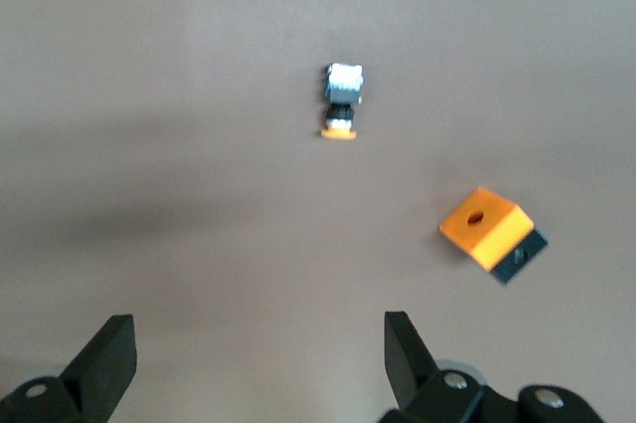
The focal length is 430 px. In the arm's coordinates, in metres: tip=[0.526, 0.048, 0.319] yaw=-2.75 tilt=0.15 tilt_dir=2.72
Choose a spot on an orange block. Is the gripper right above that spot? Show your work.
Orange block: pixel (486, 226)
Spot straight below the gripper: (244, 156)
Gap right in the picture ≈ 0.261 m
Gap up in the picture ≈ -0.076 m
Picture right, in the arm's axes = (cos(yaw), sin(yaw)) = (cos(-2.75), sin(-2.75)) = (-0.924, -0.382)
Picture up, in the arm's axes = (-sin(yaw), cos(yaw)) = (0.382, -0.924)
Move = gap right × picture right + gap up × picture up = 0.261 × (-0.924, -0.382) + (-0.076) × (0.382, -0.924) = (-0.270, -0.029) m
New position = tip + move = (0.526, 0.048) + (-0.270, -0.029) = (0.256, 0.019) m
Distance to move = √((-0.270)² + (-0.029)²) = 0.272 m
Lined up (within 0.02 m)? 0.272 ≥ 0.02, so no
